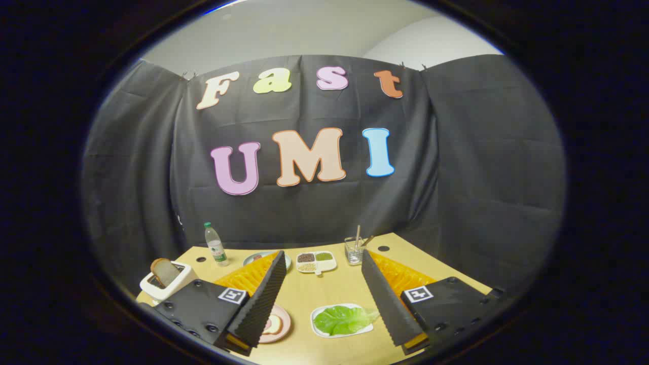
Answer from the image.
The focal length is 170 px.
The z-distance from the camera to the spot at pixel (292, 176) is 83.0 centimeters.
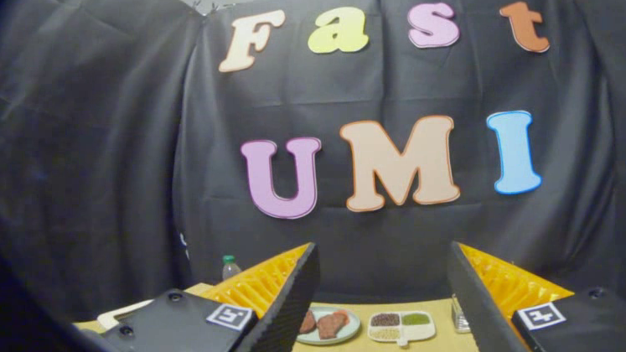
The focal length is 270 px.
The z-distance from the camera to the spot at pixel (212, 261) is 100.5 centimeters.
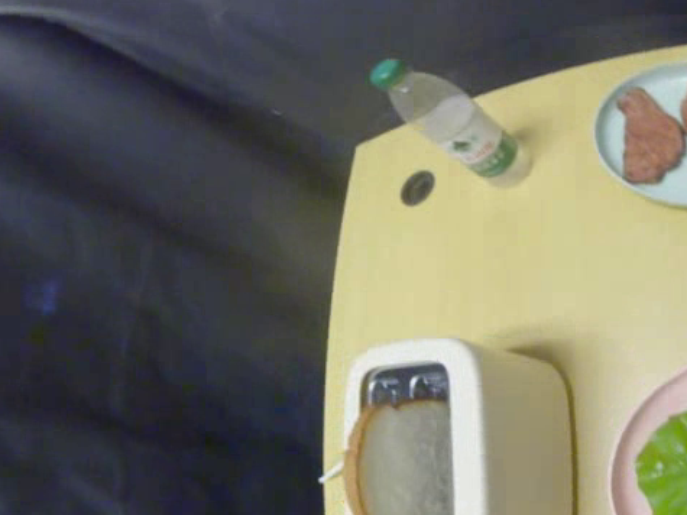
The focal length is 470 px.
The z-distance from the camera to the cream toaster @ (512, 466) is 26.2 centimeters.
